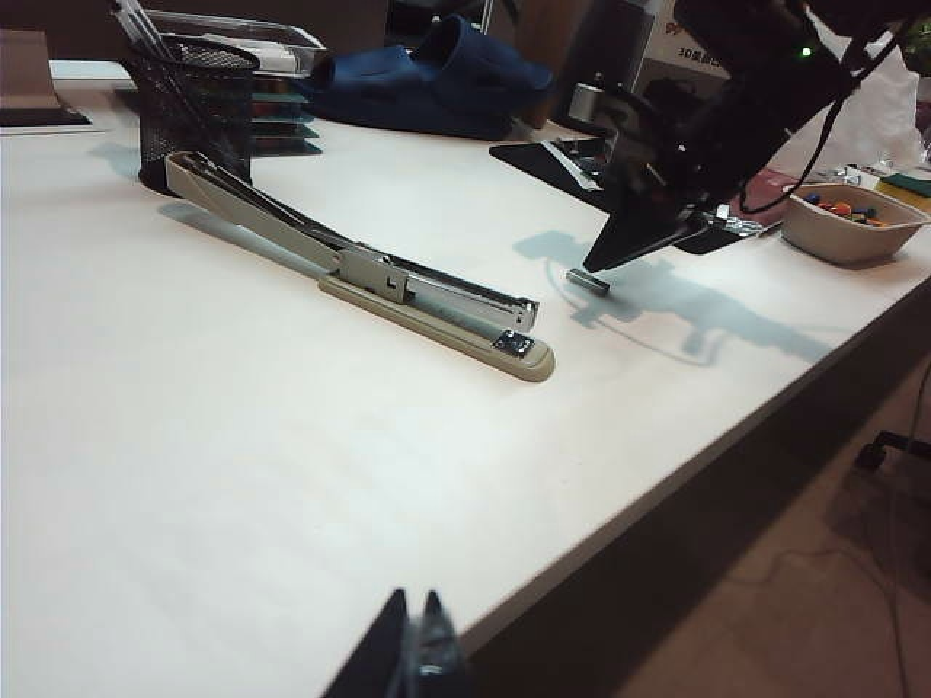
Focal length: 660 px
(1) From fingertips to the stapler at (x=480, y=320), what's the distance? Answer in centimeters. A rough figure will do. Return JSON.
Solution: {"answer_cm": 33}
